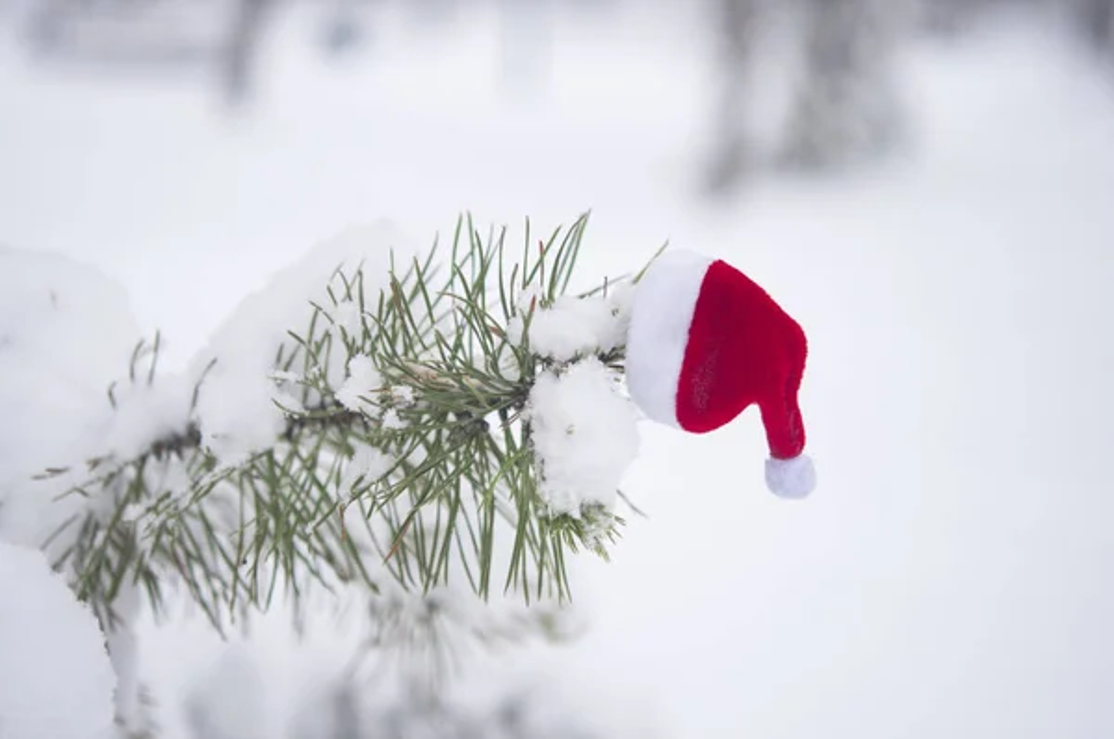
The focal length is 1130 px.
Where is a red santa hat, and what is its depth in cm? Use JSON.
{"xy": [719, 359], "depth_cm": 41.2}
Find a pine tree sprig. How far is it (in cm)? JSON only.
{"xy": [362, 450], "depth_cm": 48.3}
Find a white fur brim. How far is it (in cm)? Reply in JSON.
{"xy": [663, 331], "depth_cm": 40.3}
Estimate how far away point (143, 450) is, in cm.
49.3
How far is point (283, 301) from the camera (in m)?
0.521
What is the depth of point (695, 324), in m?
0.404
